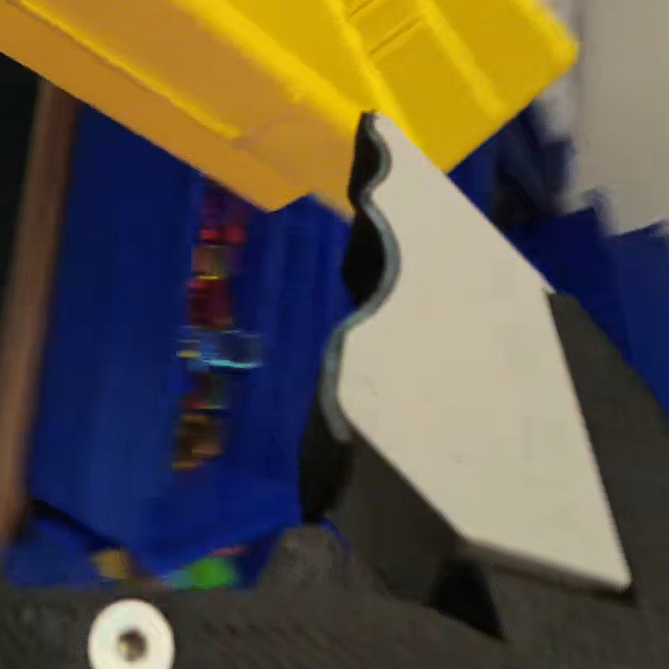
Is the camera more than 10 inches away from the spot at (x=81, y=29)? no
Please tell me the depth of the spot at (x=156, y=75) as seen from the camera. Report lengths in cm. ~15.9 centimetres
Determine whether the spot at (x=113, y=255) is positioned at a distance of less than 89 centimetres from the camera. yes
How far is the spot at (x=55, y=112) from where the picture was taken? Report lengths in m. ~0.367 metres
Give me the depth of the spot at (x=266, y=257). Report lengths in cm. ~54.5 centimetres
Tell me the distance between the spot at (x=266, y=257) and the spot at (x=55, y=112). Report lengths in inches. ~8.6 inches
